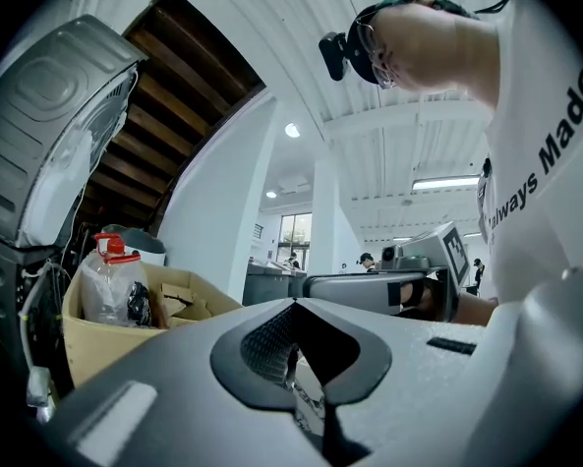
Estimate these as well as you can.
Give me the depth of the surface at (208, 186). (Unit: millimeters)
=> Roughly 1112 millimeters from the viewpoint.
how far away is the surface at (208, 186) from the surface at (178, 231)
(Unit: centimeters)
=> 53.5 centimeters
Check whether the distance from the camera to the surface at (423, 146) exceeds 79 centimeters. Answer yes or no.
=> yes
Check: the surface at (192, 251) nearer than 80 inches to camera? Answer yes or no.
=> yes
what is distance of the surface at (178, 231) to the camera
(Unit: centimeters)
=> 120.7 centimeters or so.
